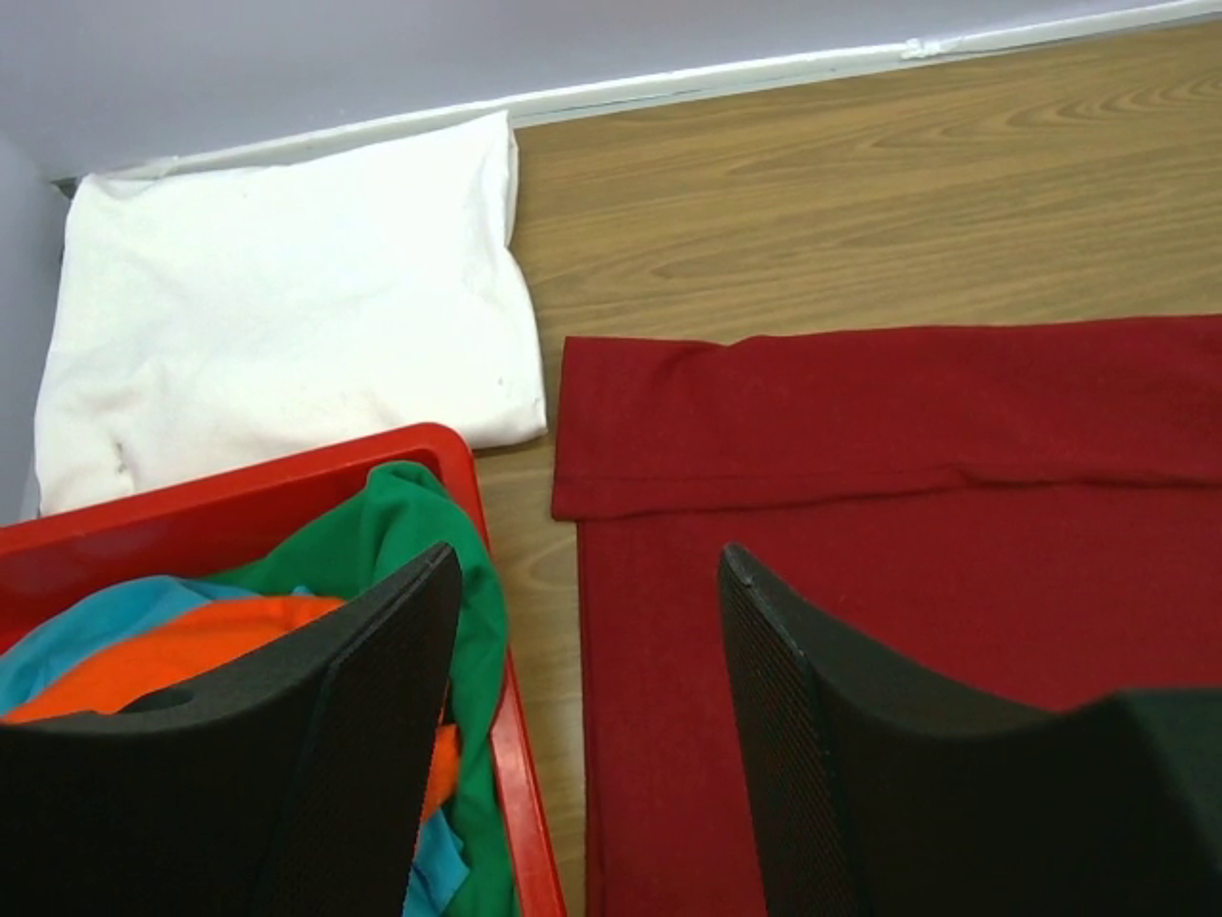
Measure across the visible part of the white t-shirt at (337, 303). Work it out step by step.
Physical size: about 26.1 cm
Edge pixels: (51, 347), (521, 275)
Size in the image = sqrt((521 - 51)^2 + (347 - 275)^2) = 475 px
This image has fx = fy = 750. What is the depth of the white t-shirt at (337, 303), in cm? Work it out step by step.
Distance from the camera = focal length * physical size / size in the image = 750 * 26.1 / 475 = 41.2 cm
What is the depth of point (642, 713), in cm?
34.5
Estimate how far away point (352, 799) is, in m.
0.089
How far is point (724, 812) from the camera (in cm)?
32.6
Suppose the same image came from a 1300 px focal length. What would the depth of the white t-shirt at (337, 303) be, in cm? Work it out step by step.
Distance from the camera = focal length * physical size / size in the image = 1300 * 26.1 / 475 = 71.4 cm
